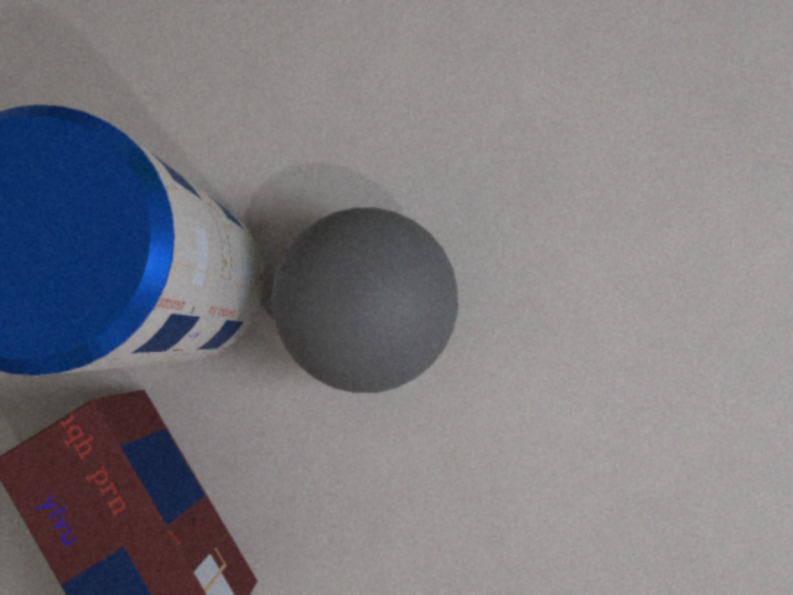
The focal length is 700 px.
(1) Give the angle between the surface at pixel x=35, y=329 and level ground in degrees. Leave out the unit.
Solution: 0
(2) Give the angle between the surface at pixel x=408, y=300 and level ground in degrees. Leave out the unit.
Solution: 25
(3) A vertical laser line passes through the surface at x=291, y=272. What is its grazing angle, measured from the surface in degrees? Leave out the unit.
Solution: 41
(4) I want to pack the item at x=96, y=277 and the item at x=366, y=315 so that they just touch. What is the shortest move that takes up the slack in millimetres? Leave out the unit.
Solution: 10
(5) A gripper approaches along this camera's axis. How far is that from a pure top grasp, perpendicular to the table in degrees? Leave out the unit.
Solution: 3
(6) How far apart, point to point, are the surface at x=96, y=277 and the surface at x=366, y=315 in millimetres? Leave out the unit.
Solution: 83
